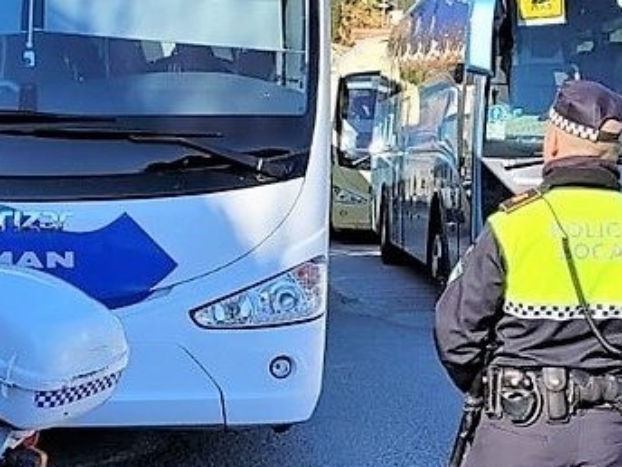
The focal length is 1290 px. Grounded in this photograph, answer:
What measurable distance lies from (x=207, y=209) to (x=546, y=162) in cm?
189

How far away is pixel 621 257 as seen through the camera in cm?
344

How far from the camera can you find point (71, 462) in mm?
6252

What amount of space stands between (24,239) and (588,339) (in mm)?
2434

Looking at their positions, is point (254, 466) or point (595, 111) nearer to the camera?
point (595, 111)

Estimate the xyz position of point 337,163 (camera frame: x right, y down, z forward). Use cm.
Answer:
(40, -107, 1986)

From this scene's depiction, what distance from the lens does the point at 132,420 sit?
17.2 ft

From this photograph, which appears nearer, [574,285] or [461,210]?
[574,285]

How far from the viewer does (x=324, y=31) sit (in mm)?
5516

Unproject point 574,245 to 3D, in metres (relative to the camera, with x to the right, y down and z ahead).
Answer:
(0.70, 0.03, 3.42)

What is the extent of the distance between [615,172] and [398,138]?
39.5ft

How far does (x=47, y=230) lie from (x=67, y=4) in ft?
3.16

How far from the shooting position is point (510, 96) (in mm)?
9961

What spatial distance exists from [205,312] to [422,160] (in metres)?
8.48

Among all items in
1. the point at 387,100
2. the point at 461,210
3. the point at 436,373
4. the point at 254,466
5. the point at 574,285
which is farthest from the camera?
the point at 387,100

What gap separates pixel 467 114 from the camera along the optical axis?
415 inches

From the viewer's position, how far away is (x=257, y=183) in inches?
207

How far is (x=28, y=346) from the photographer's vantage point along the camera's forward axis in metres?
3.07

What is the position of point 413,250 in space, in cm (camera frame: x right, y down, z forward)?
(113, 19, 1419)

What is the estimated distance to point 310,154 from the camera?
211 inches

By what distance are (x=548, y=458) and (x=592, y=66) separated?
23.2 feet

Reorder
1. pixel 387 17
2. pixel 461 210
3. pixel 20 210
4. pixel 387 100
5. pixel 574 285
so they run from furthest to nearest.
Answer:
pixel 387 17 > pixel 387 100 > pixel 461 210 > pixel 20 210 > pixel 574 285

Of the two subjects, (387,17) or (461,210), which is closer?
(461,210)
